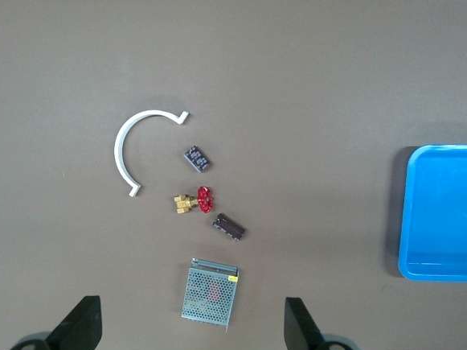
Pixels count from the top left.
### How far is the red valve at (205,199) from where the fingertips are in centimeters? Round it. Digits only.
44

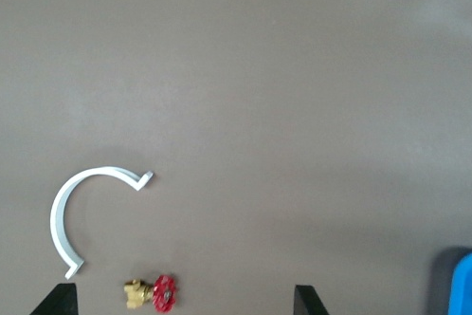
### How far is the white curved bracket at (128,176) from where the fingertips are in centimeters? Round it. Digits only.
37

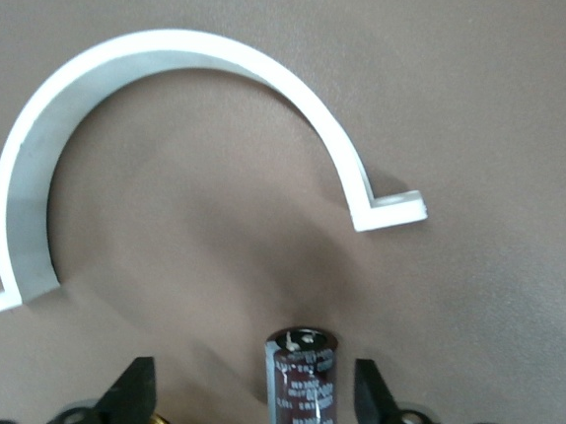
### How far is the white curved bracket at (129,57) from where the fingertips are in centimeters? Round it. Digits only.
14

